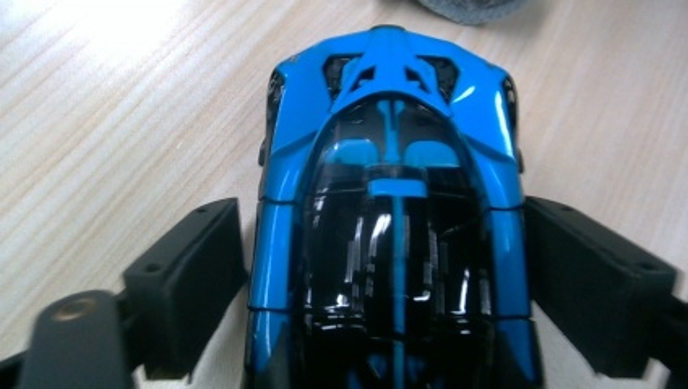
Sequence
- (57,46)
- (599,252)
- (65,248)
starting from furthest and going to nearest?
1. (57,46)
2. (65,248)
3. (599,252)

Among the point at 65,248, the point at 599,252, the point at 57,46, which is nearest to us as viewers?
the point at 599,252

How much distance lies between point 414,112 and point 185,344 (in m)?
0.06

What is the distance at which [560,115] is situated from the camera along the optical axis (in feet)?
0.39

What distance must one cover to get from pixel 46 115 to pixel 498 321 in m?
0.15

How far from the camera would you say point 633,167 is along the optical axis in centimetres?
11.4

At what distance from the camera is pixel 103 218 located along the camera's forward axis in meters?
0.11

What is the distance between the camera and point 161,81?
126mm

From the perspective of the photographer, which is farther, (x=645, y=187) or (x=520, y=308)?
(x=645, y=187)

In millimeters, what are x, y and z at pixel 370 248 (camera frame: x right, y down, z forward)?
(5, 10, 66)

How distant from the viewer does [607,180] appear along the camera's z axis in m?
0.11

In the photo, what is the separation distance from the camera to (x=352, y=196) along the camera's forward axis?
0.07m

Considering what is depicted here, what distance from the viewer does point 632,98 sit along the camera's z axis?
0.401 feet

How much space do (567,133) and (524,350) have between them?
0.09 m

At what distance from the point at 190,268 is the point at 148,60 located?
0.10 metres

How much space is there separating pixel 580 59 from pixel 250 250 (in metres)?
0.13

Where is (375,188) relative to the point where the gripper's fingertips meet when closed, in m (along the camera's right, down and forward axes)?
(-0.004, -0.008, -0.043)

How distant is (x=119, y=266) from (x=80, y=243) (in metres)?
0.01

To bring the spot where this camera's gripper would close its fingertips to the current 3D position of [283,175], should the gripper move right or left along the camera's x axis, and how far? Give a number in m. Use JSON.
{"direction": "left", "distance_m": 0.023}

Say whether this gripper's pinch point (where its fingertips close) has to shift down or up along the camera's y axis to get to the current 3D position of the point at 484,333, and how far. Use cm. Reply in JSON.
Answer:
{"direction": "down", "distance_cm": 1.9}

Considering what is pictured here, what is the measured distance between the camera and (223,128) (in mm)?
119

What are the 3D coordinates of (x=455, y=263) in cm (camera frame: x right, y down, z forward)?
(2.1, 1.3, 6.7)

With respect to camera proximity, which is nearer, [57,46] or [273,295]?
[273,295]

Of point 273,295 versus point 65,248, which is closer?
point 273,295

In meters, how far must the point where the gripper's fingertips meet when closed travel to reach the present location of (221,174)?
0.05

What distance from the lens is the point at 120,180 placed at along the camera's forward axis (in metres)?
0.11

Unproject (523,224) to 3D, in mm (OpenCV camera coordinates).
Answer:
(37, 6, 71)
